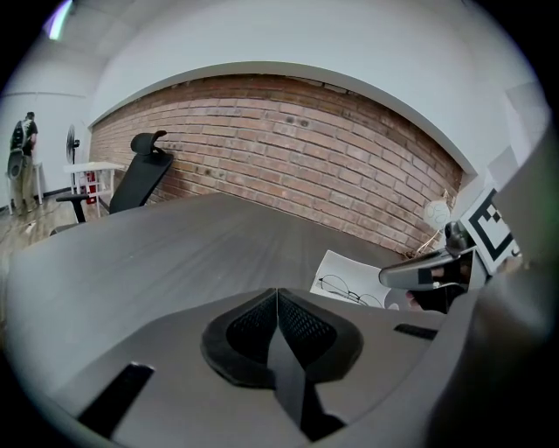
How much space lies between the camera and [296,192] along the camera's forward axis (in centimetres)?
63.3

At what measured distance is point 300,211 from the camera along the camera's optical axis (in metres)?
0.656

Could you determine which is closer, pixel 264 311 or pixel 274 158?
pixel 264 311

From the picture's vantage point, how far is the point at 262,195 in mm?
669

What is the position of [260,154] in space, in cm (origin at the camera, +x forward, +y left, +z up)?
(61.0, 8.3, 35.5)

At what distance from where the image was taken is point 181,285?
0.147 meters

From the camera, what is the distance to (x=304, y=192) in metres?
0.625

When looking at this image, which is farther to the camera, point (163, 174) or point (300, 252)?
point (163, 174)

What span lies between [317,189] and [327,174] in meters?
0.087

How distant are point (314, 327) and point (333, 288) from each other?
17.0 centimetres

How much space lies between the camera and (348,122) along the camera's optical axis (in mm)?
485

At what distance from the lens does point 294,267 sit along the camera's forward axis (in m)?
0.268

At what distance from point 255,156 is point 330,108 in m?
0.440

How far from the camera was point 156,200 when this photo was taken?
32.85 inches

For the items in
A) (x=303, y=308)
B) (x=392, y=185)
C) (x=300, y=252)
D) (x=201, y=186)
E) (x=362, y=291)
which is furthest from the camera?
(x=201, y=186)

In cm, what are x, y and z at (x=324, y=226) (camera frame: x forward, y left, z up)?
(64.3, -23.8, -0.4)

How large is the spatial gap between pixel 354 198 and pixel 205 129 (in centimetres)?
90.0
